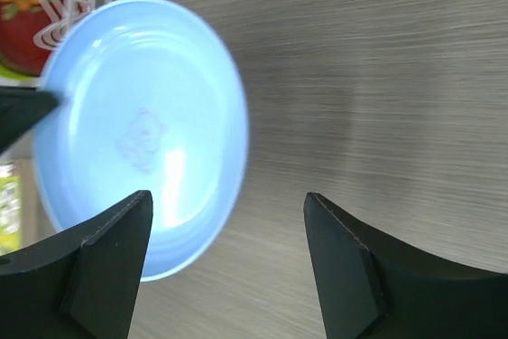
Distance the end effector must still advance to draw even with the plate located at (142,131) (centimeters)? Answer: 10.1
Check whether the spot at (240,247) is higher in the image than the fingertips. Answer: no
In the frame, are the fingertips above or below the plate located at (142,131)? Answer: below
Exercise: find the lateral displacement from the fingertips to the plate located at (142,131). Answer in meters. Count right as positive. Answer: -0.066
